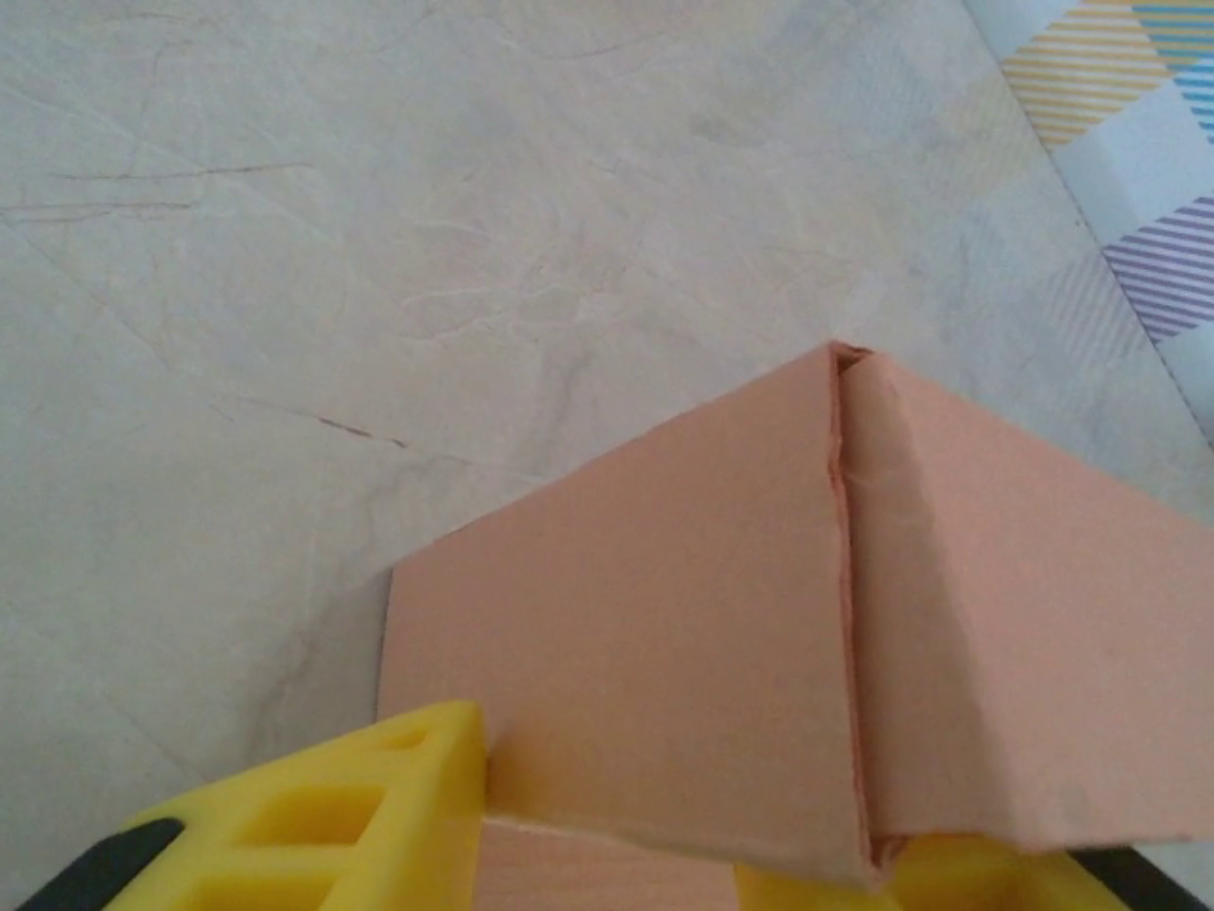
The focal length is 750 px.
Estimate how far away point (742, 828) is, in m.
0.061
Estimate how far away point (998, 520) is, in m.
0.065
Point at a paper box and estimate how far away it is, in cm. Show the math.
Pixel: (735, 653)
Edge pixels: (796, 359), (796, 872)
Span in the image = 872 − 359 = 513 px
Real span ≈ 4.4 cm
Distance = focal length × real span / span in the image = 750 × 4.4 / 513 = 6.4 cm
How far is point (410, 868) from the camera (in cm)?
6.1
